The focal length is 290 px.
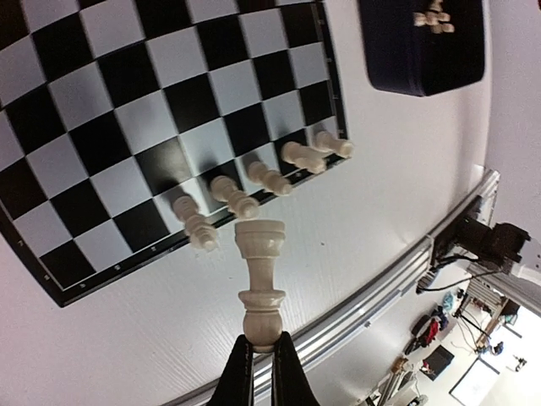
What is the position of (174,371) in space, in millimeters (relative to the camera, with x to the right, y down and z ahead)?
(-100, 196, 274)

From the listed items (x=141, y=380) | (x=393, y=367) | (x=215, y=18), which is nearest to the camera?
(x=215, y=18)

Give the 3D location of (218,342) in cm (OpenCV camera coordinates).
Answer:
(-4.9, 16.0, 28.9)

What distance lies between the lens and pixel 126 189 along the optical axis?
17.1 cm

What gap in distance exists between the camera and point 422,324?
0.59m

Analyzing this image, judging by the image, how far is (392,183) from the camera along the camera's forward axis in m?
0.34

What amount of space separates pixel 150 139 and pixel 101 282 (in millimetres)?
112

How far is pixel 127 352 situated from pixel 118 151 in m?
0.20

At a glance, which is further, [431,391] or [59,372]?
[431,391]

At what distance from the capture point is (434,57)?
291mm

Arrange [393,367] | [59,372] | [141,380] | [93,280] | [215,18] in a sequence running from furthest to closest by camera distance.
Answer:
[393,367] > [141,380] > [59,372] > [93,280] > [215,18]

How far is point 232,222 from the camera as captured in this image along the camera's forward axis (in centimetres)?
24.0

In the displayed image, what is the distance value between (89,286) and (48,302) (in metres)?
0.05

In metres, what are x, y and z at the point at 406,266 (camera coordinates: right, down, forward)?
(0.234, 0.112, 0.422)

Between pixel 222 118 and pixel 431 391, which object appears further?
pixel 431 391

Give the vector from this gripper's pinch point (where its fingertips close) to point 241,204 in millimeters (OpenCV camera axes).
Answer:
(-12, -49, 74)

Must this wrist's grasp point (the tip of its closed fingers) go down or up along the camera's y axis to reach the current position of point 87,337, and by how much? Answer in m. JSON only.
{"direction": "down", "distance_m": 0.074}

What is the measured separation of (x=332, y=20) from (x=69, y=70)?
0.677ft

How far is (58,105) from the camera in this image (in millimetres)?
131

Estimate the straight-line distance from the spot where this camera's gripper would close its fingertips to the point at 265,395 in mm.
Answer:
361

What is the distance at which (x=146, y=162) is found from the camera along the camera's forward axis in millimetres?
172

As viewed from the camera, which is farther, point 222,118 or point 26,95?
point 222,118

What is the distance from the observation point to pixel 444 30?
0.865 ft

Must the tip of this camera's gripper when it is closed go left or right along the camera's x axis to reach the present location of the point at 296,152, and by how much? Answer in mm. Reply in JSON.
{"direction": "right", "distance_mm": 24}

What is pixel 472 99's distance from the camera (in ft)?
1.27

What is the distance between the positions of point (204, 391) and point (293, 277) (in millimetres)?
197

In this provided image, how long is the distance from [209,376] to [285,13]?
0.39 meters
